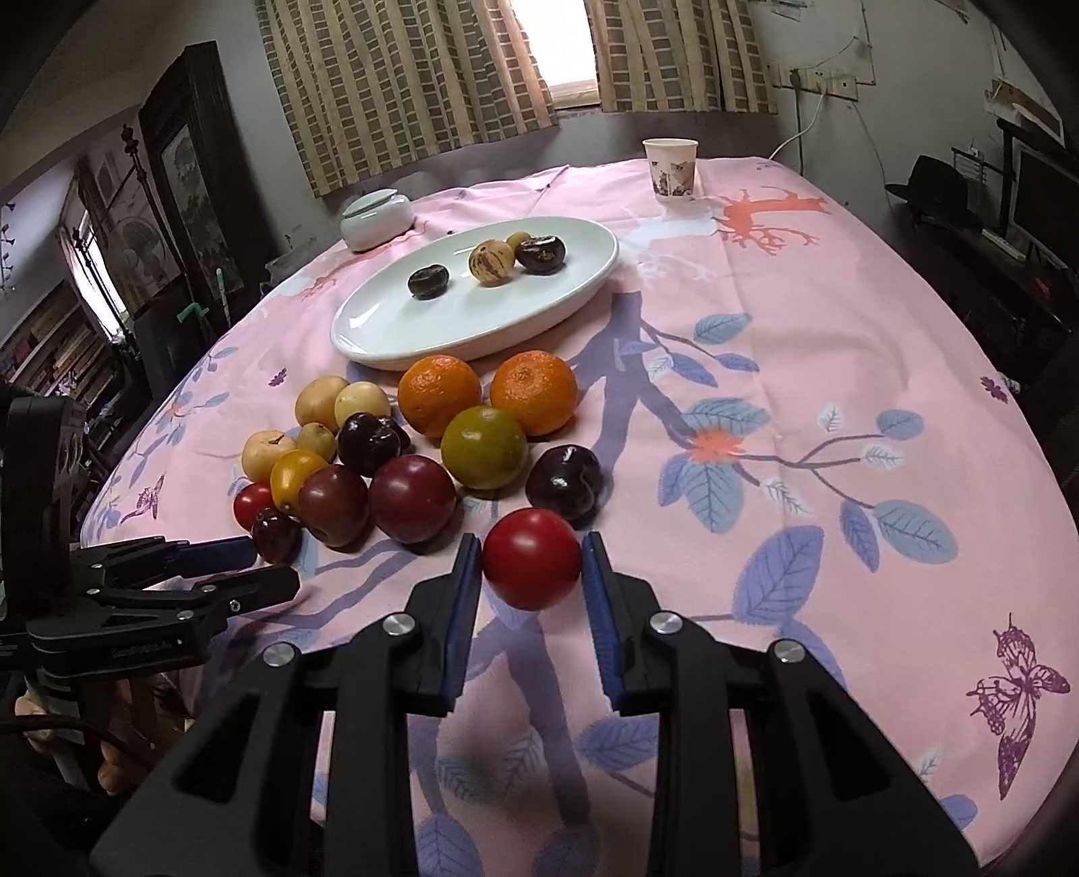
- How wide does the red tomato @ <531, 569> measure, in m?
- 0.030 meters
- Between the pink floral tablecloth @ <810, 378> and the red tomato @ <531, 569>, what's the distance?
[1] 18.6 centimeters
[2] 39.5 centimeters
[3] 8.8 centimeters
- [1] 18.6 centimeters
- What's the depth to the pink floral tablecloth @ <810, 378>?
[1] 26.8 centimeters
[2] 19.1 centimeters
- [2] 19.1 centimeters
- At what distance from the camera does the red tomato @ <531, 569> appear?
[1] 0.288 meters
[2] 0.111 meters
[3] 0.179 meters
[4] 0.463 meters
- [2] 0.111 meters
